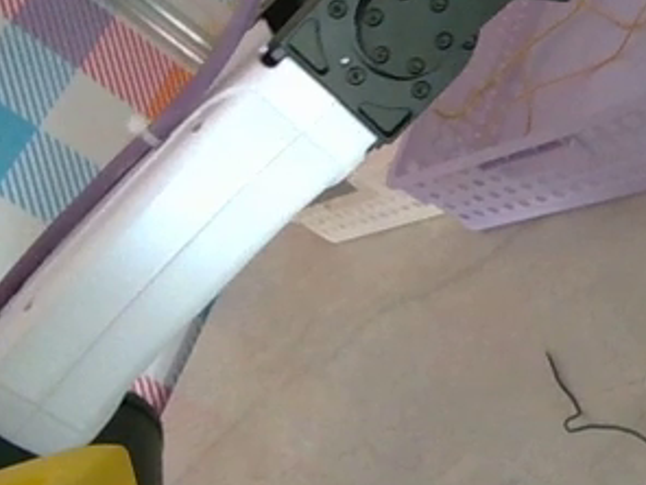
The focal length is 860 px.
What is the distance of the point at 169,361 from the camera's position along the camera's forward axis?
38.89 inches

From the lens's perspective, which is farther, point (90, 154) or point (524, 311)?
point (90, 154)

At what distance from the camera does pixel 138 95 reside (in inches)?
40.60

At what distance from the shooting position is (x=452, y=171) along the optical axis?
0.55m

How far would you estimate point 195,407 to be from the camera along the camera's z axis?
0.86m

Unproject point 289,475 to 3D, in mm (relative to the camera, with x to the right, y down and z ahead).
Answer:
(-23, 172, 663)

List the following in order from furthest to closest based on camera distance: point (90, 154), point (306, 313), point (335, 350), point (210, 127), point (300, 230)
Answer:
point (90, 154) > point (300, 230) > point (306, 313) > point (335, 350) > point (210, 127)

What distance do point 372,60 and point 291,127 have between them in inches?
1.46

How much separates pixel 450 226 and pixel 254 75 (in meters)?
0.40

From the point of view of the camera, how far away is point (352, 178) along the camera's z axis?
2.173 feet

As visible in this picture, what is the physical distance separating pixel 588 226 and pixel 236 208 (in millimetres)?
302

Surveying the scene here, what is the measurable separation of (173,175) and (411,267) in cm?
39.6

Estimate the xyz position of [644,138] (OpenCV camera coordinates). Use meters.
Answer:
(0.177, -0.057, 0.454)

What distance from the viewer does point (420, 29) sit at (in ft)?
0.95

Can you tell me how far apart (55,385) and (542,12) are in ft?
1.78

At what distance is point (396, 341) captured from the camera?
644 millimetres

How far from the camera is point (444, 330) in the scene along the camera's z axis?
0.60 m

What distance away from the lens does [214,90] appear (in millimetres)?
318

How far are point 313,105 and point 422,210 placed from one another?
402 millimetres

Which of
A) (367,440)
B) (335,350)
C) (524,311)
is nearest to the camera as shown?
(524,311)

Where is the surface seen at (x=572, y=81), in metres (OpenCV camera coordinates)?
(0.191, -0.122, 0.632)

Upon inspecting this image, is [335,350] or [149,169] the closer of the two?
[149,169]

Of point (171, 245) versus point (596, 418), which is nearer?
point (171, 245)
